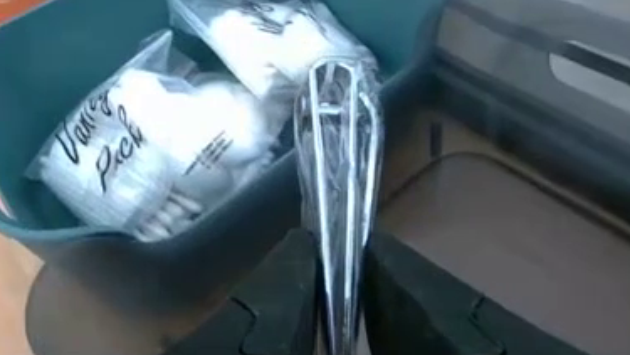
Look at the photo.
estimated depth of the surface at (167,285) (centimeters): 20
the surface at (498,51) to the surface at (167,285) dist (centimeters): 15
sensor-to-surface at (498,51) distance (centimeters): 21
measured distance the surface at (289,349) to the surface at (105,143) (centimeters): 19
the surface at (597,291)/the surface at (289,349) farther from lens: surface at (597,291)
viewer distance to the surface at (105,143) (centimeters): 22
